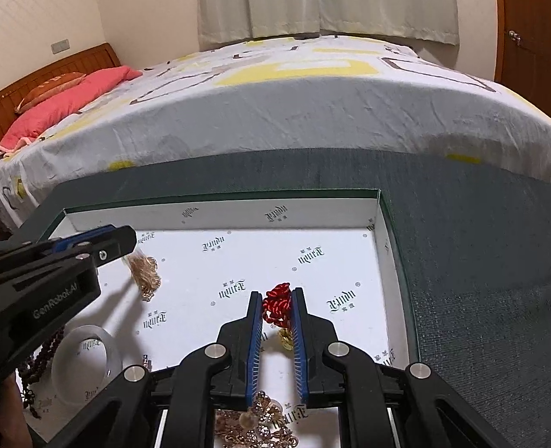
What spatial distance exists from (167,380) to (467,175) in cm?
34.8

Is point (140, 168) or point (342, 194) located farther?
point (140, 168)

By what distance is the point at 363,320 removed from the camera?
0.14m

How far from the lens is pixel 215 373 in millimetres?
68

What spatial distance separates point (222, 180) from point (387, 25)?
5.122 ft

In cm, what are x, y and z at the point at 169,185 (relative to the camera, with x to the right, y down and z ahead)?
(-13.8, -5.1, 32.4)

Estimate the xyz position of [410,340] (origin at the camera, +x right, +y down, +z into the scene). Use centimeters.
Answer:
(6.3, 5.3, 10.3)

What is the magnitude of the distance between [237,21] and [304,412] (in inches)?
73.37

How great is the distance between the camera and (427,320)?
5.36 inches

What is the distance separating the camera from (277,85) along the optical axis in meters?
0.33

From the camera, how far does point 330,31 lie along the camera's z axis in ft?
4.20

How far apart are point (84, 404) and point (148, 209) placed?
0.17m

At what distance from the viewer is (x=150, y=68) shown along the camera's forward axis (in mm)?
1572

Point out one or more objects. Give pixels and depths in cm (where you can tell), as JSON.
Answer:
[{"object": "gold charm", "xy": [285, 338]}, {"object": "dark bead strand", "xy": [37, 370]}, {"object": "red knotted cord", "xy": [278, 303]}, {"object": "white-lined box", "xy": [230, 210], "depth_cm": 20.5}, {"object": "bunched gold chain", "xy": [146, 275]}, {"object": "translucent bangle", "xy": [87, 361]}]

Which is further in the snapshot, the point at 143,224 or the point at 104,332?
the point at 143,224

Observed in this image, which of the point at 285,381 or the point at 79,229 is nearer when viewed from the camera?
the point at 285,381

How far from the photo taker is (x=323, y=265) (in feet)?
0.58

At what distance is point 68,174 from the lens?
47.6 cm
